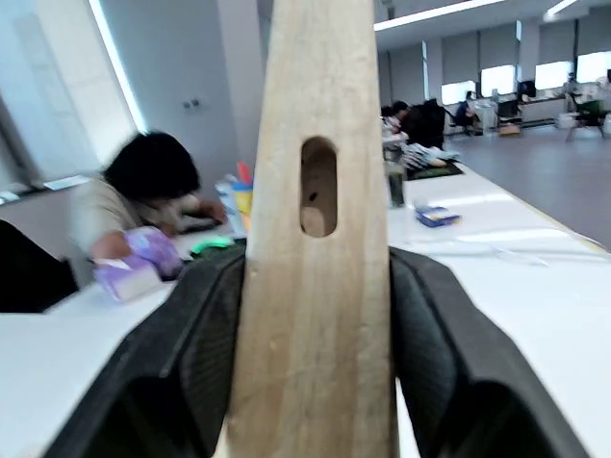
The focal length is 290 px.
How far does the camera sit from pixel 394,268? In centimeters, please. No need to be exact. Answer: Around 8 centimetres.
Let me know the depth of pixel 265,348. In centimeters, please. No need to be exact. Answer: Approximately 7 centimetres.
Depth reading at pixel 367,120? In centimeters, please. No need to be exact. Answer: I'd say 9 centimetres.
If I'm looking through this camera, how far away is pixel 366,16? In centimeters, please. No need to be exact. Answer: Depth: 11 centimetres.
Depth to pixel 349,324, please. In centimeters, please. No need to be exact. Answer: The camera is 7 centimetres from pixel 349,324.
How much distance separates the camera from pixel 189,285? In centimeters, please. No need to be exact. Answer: Estimated at 7 centimetres.
